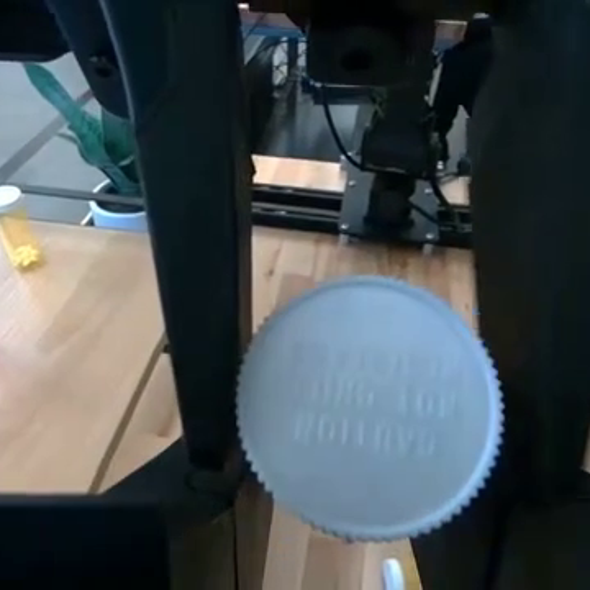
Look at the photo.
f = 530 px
### Find the true width of the white cap @ [369, 407].
0.031 m

### Along the viewing direction, how far away is the white cap @ [369, 407]?
Somewhere near 0.062 m.

